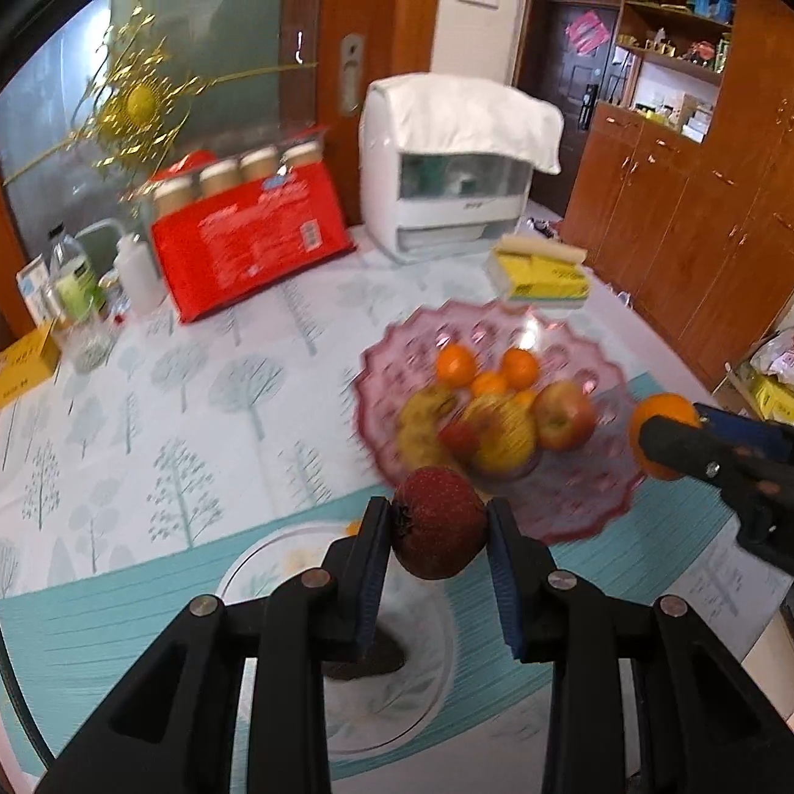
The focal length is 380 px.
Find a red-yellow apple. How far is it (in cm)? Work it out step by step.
Position in the image: (564, 415)
Edges: (556, 381), (571, 449)
Size in the image = √((571 − 556)² + (449 − 381)²) = 70 px
Physical size ≈ 6.3 cm
Distance from the camera = focal length × physical size / size in the image = 380 × 6.3 / 70 = 34.2 cm
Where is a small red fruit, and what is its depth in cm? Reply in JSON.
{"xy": [439, 524], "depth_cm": 10.4}
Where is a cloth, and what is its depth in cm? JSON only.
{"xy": [442, 114], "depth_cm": 37.3}
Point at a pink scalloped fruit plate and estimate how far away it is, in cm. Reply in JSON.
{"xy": [575, 491], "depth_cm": 31.3}
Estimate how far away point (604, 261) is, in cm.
191.6
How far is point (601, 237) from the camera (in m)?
1.86
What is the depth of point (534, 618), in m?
0.07
